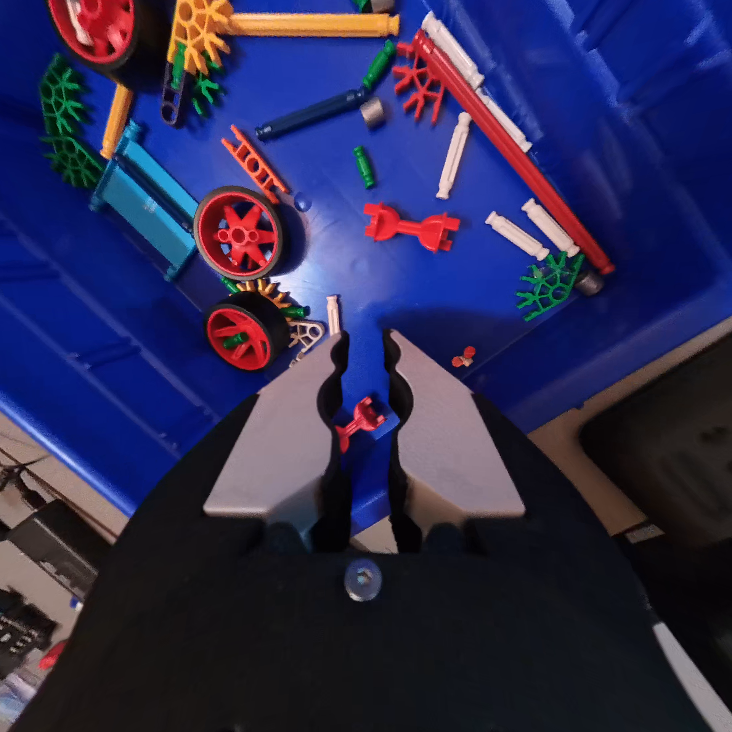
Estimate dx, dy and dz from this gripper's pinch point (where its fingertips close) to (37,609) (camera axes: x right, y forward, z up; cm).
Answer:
(-37.6, 20.0, -29.4)

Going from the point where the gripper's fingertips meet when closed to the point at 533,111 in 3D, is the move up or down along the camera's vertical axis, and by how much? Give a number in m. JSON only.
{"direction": "up", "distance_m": 0.084}

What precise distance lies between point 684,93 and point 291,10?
0.495 feet

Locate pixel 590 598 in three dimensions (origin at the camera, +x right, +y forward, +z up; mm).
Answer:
(37, 50, -38)

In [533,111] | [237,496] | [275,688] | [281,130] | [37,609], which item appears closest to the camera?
[275,688]

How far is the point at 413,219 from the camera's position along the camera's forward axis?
0.499ft

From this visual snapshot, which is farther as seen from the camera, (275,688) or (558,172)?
(558,172)

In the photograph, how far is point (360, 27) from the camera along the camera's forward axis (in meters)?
0.126

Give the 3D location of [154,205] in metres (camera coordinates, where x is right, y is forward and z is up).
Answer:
(-0.114, 0.167, 0.087)

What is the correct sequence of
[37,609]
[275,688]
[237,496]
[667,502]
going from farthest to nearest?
[37,609]
[667,502]
[237,496]
[275,688]

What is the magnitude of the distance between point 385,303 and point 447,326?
36 millimetres

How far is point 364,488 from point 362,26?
0.688ft

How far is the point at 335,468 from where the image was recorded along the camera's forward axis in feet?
0.235

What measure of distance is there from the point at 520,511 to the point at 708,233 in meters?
0.108

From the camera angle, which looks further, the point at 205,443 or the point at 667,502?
the point at 667,502

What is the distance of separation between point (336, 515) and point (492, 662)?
5.00 inches

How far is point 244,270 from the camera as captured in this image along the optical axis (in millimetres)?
166

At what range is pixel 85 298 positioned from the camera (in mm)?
140

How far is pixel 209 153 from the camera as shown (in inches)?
6.13

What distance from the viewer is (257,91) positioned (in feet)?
0.469

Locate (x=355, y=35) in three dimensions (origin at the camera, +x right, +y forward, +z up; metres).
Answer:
(-0.004, 0.130, 0.140)

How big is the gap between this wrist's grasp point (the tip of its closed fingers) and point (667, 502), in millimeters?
186

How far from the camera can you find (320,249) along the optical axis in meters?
0.164

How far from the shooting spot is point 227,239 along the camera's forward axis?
147mm

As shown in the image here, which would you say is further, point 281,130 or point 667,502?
point 667,502

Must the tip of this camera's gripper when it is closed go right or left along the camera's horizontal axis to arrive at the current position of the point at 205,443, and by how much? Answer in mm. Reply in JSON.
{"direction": "left", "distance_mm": 41}

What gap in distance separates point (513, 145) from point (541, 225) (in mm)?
35
